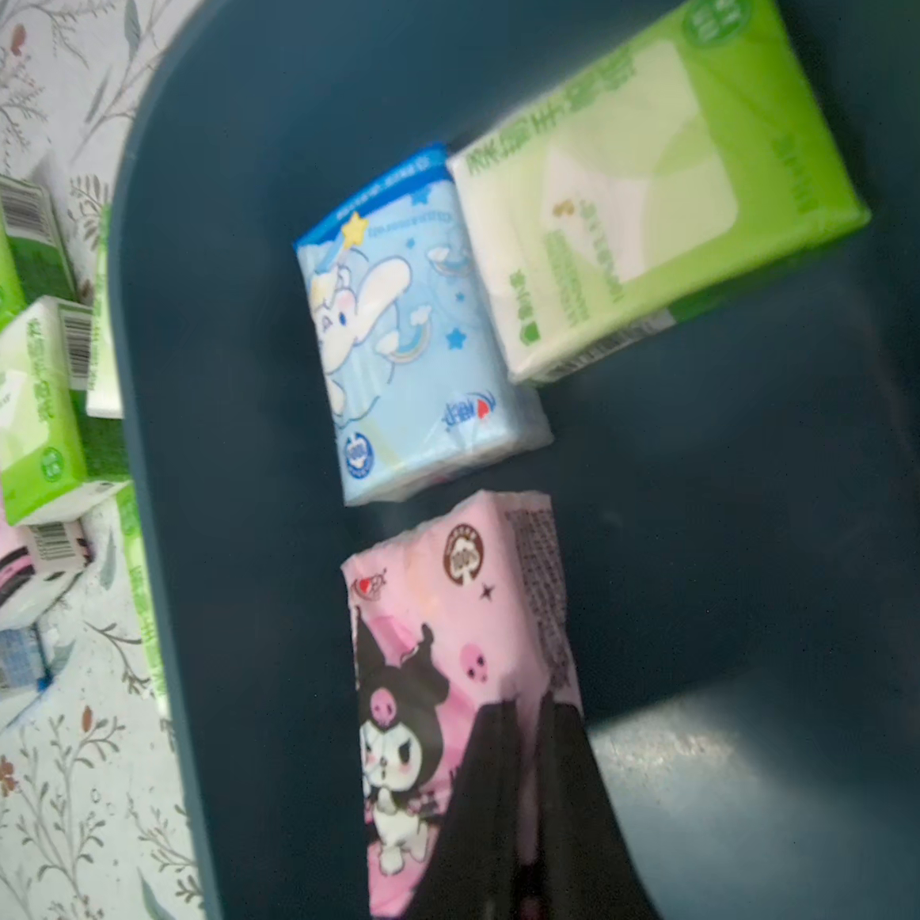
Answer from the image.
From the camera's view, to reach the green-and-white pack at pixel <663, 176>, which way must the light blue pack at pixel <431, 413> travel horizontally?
Right
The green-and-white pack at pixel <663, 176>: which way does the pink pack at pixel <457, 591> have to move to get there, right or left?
Right
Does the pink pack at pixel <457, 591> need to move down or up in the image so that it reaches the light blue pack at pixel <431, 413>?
Up
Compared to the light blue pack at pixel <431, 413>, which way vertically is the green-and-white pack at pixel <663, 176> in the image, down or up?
Up
